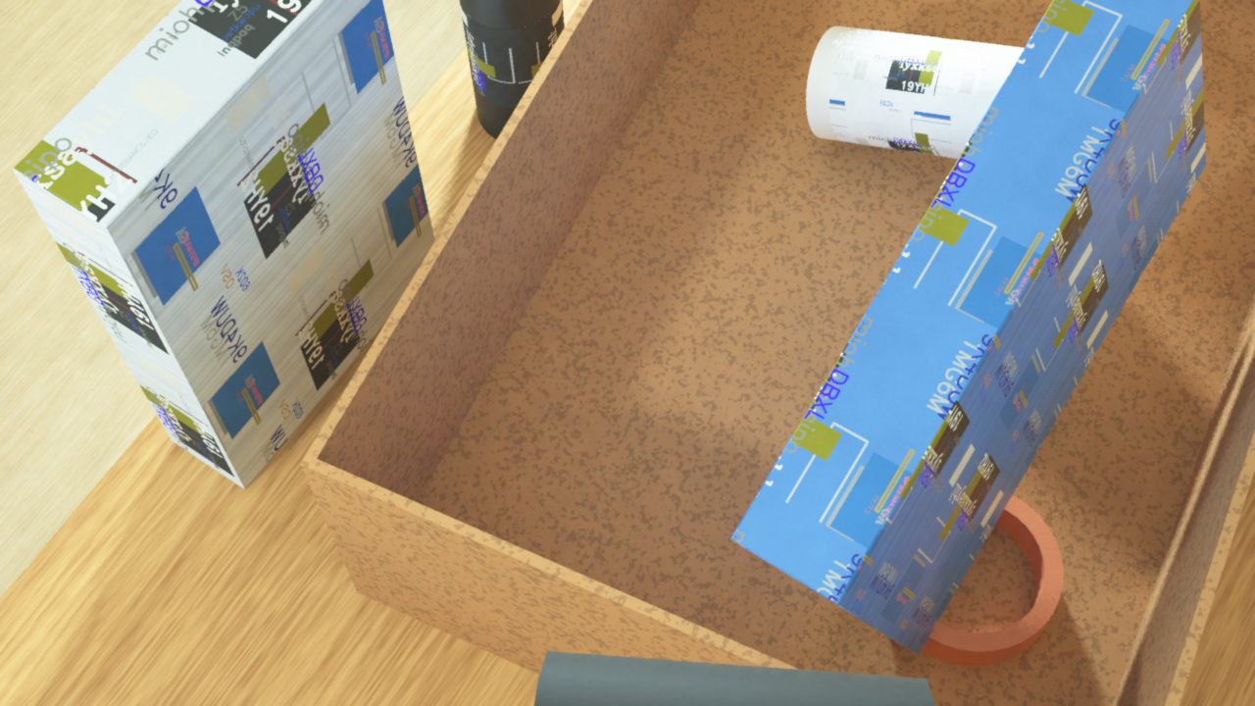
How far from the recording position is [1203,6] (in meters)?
1.12

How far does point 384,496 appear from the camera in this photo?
0.79 meters

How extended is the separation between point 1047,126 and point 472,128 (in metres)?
0.45

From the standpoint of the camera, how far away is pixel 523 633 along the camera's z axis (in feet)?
2.85

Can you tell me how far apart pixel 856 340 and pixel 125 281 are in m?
0.33

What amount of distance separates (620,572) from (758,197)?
259 mm

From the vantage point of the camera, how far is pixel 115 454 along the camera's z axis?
189.8cm

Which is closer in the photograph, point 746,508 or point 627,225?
point 746,508

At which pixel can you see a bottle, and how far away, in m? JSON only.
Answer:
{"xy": [903, 89], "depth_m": 0.993}

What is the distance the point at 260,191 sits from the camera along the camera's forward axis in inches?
32.42

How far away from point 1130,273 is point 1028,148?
7.02 inches

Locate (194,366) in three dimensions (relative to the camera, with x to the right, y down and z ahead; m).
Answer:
(-0.215, 0.007, 0.854)

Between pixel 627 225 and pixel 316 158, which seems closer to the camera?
pixel 316 158

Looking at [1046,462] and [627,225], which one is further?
[627,225]

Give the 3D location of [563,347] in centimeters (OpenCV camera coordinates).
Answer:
(-3.8, -0.3, 101.1)

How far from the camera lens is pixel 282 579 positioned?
3.112ft

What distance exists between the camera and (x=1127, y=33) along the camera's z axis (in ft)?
2.42

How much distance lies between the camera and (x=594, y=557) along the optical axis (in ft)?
3.11
